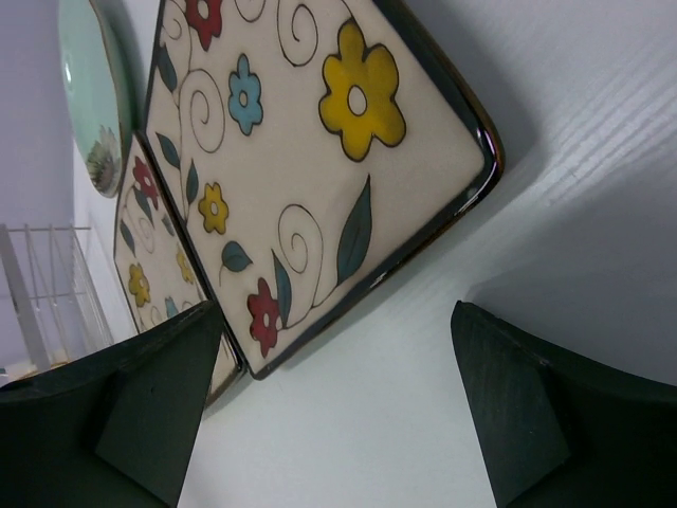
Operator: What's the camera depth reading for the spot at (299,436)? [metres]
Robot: 0.264m
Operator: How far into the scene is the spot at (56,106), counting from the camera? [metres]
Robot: 0.580m
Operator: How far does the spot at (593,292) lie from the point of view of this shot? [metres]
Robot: 0.114m
